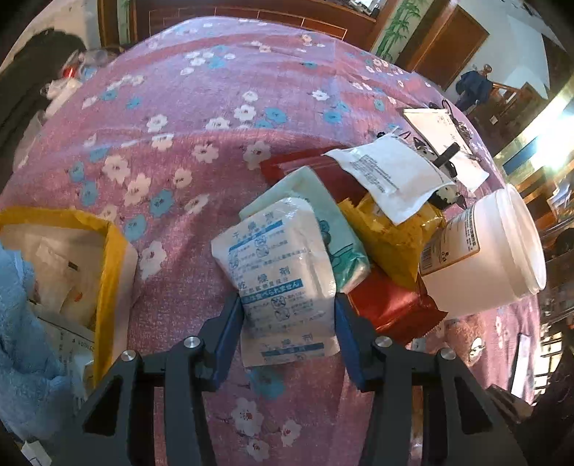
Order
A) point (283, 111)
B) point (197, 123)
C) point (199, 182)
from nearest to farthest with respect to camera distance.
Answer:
point (199, 182) < point (197, 123) < point (283, 111)

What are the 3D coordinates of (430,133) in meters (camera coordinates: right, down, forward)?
(0.237, -0.167, 0.291)

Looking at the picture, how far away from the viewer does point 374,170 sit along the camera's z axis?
5.18 inches

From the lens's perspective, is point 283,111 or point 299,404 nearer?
point 299,404

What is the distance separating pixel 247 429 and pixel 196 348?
7.9 cm

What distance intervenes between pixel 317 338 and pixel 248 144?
0.467ft

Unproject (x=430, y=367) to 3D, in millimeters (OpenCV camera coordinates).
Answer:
(53, 48, 59)

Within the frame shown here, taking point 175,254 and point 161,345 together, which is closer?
point 161,345

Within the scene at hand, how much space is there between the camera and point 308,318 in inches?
4.11

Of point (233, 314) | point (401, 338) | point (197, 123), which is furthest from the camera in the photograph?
point (197, 123)

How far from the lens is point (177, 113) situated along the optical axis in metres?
0.18

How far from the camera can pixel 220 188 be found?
0.512 feet

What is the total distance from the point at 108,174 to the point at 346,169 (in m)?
0.17

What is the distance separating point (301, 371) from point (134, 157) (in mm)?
185

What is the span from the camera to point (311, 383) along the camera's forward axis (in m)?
0.12

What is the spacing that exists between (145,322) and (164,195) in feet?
0.29

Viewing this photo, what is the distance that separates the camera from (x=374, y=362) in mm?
66

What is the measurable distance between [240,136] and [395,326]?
17.8 cm

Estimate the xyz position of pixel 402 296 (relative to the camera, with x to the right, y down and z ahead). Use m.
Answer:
(0.077, 0.042, 0.133)

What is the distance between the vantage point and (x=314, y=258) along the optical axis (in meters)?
0.11

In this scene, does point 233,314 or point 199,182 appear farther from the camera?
point 199,182

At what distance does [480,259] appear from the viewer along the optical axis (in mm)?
102

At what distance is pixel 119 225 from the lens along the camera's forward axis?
0.13 meters
